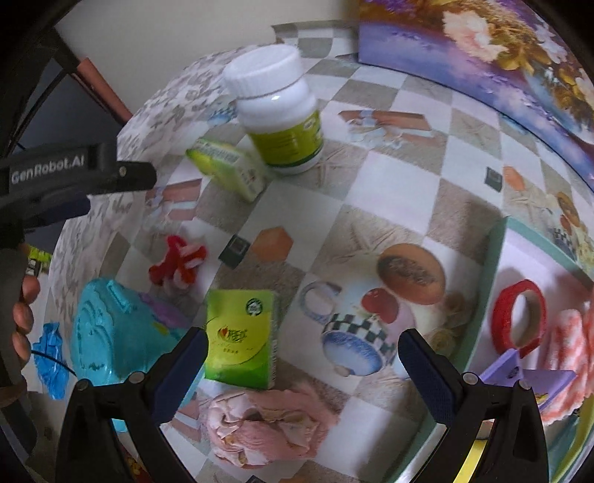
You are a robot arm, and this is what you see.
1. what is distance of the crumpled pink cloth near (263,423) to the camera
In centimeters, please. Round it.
Around 11 cm.
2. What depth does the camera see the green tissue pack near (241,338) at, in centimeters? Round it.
Around 13 cm.
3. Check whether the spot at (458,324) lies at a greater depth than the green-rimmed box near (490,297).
Yes.
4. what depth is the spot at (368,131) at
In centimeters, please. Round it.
Around 18 cm.
